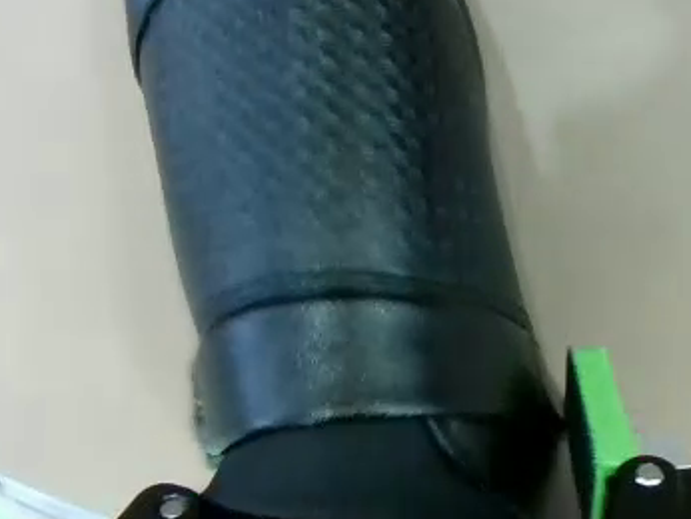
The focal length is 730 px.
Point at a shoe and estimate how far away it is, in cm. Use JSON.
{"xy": [376, 404], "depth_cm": 11.0}
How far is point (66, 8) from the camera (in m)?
0.203
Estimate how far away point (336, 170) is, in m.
0.134
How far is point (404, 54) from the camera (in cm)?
14.2
